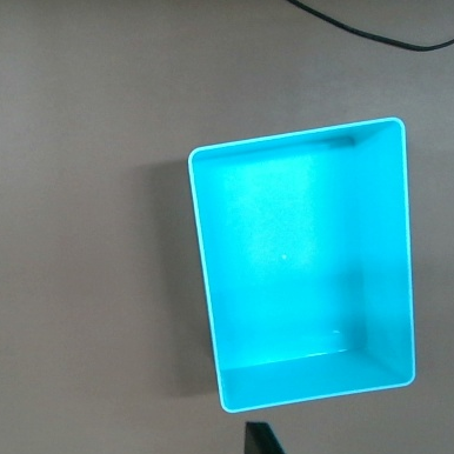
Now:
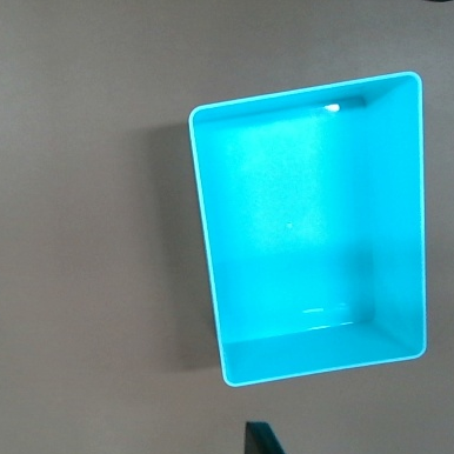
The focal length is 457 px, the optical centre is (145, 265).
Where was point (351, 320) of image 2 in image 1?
[344, 348]
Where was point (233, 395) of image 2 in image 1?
[230, 421]
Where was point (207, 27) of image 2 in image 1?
[205, 72]
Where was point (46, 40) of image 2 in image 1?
[54, 83]
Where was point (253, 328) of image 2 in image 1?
[250, 355]
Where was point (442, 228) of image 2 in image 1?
[429, 260]
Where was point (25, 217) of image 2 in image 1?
[31, 247]
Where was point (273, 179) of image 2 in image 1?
[268, 213]
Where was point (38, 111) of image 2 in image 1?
[45, 148]
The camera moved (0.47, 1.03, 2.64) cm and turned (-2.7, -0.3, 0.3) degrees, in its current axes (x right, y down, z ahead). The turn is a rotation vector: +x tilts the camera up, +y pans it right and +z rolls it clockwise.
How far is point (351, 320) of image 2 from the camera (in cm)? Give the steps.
In image 1: (344, 348)
Lens distortion: small
Corrected for the turn = (344, 348) rotated by (2.7, 0.3, -0.3) degrees = (346, 325)
Parallax in x = 346 − 351 = -5 px, too small to triangulate
Estimated depth ≈ 62.1 cm
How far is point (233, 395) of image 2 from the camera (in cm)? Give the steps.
In image 1: (230, 421)
Lens distortion: small
Corrected for the turn = (230, 421) rotated by (2.7, 0.3, -0.3) degrees = (232, 397)
Parallax in y = 397 − 395 = 2 px, too small to triangulate
Estimated depth ≈ 65.2 cm
